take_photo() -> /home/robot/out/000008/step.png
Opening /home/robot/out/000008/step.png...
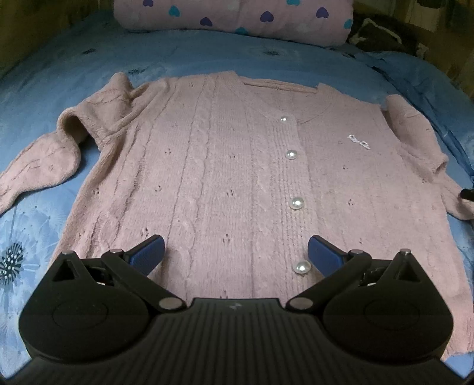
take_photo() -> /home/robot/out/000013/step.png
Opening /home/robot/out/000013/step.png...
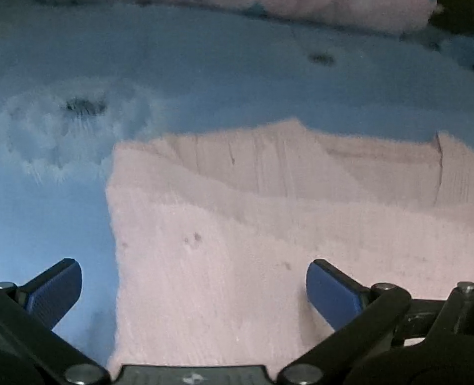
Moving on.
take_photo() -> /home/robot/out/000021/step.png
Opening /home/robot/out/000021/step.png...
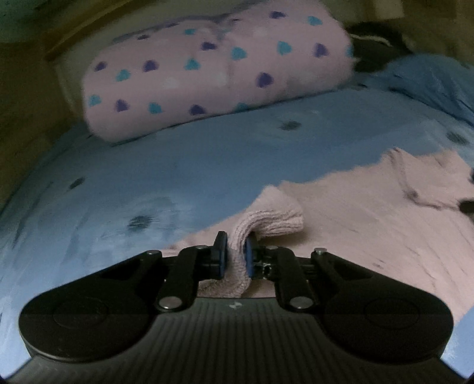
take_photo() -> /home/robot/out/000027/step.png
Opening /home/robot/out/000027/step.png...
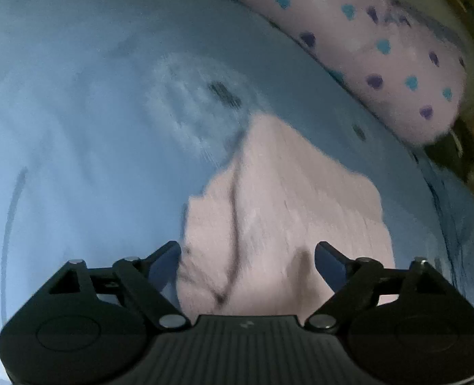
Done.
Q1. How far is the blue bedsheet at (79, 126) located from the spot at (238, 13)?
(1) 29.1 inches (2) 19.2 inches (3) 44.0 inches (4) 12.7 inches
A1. (2)

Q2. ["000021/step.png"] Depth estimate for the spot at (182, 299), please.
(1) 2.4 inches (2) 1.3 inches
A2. (1)

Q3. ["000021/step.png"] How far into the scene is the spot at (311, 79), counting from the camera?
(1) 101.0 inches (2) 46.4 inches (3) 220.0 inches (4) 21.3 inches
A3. (4)

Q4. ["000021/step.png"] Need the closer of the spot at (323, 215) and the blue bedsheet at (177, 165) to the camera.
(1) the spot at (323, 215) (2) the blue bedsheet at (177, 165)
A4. (1)

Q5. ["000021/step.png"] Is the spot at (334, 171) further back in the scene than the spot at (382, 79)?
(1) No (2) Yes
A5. (1)

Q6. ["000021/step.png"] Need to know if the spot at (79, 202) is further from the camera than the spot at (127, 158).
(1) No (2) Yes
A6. (1)

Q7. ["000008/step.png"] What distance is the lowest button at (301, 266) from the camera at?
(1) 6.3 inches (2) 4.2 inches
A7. (1)

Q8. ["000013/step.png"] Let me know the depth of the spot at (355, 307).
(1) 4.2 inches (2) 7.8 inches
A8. (1)

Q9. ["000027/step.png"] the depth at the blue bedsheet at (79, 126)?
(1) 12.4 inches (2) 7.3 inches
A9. (2)

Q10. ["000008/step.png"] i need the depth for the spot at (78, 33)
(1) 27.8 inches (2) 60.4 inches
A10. (1)

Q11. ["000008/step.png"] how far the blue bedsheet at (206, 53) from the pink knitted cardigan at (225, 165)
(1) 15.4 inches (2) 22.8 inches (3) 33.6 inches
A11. (1)

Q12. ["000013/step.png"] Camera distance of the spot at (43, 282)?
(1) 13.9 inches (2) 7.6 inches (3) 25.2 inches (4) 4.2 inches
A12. (4)

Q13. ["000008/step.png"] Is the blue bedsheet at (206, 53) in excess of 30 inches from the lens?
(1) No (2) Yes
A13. (1)

